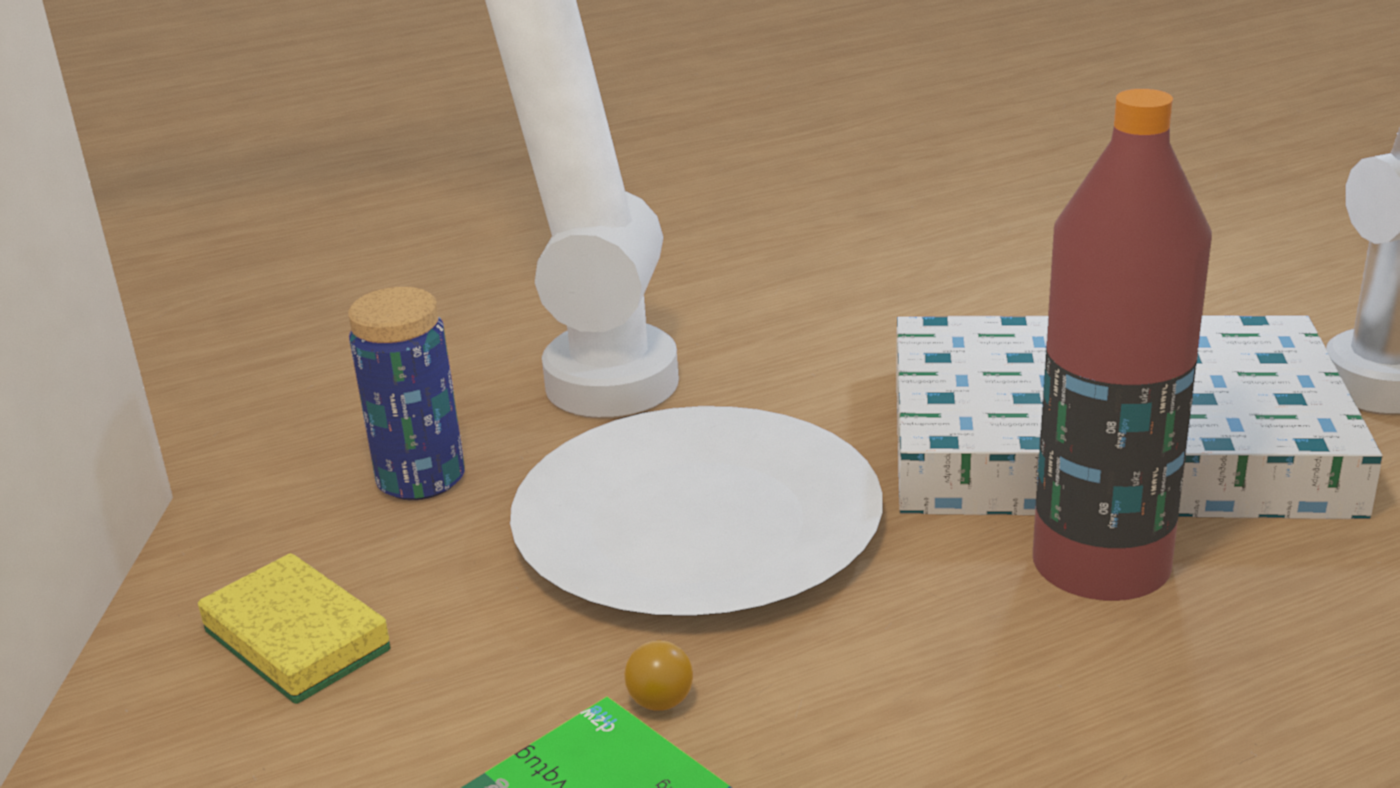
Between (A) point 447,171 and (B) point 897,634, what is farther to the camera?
(A) point 447,171

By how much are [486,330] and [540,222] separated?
9.11 inches

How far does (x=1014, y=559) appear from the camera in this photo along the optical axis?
3.321 ft

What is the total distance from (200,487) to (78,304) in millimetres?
199

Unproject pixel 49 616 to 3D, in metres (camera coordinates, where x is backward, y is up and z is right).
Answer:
(-0.939, -0.134, -0.393)

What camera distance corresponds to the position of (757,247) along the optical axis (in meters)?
1.458

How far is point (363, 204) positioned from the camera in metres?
1.602

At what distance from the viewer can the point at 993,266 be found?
54.96 inches

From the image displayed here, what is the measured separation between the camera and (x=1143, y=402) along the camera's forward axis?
898 millimetres

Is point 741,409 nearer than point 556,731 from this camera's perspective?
No

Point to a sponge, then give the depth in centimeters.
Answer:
[294,627], 94.9 centimeters

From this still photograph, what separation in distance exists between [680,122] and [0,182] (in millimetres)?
970

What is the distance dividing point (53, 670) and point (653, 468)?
41.7cm

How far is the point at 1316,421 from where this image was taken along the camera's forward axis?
1044 mm

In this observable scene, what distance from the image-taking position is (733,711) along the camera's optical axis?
0.899m

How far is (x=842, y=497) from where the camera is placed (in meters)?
1.062

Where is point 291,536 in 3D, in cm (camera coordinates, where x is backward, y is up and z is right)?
(-107.9, -9.9, -28.4)

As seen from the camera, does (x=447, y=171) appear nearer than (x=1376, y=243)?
No

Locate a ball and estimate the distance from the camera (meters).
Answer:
[658,675], 0.880 meters
